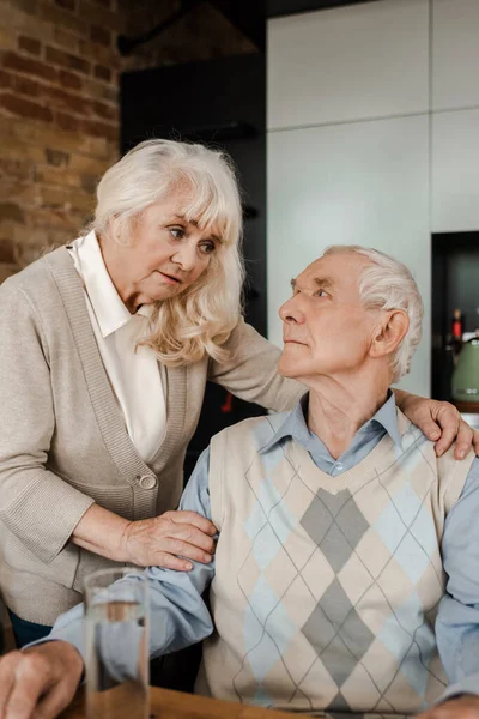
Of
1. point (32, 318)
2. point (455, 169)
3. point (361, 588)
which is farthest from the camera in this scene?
point (455, 169)

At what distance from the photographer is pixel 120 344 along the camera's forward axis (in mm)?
1790

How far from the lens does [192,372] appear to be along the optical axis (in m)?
1.87

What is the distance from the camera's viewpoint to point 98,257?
1750 millimetres

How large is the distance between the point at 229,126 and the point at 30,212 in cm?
89

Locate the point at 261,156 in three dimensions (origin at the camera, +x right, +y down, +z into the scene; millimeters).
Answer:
(95, -867, 3395)

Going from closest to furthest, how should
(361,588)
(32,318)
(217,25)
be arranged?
(361,588), (32,318), (217,25)

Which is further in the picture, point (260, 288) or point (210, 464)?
point (260, 288)

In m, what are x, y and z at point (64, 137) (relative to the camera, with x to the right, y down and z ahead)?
(-0.74, -0.93, 3.34)

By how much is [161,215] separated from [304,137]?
1.81 m

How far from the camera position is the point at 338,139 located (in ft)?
10.7

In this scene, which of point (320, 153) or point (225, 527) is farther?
point (320, 153)

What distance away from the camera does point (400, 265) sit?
1.53 metres

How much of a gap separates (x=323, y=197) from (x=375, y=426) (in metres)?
2.00

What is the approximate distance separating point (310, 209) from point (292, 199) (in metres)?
0.09

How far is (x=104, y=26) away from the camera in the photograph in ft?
11.7

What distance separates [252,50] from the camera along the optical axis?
469 centimetres

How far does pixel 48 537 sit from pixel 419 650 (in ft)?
2.33

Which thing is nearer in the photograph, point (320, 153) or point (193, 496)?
point (193, 496)

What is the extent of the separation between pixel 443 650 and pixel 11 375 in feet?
3.04

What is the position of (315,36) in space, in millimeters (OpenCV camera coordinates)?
(315, -1335, 3287)

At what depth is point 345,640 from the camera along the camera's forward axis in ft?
4.41

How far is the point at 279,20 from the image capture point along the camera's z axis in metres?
3.34
